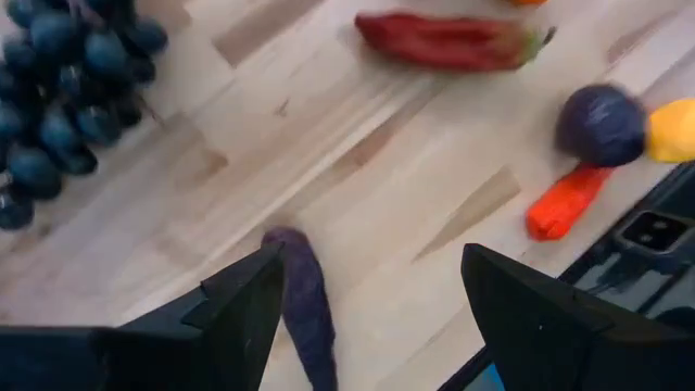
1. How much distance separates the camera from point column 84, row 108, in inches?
~6.6 inches
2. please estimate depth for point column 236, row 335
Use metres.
~0.069 metres
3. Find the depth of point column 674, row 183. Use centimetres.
~34.0 centimetres
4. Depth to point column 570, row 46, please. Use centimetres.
~28.2 centimetres
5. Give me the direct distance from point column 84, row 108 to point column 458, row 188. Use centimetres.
~24.7 centimetres
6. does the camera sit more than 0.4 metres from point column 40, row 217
no
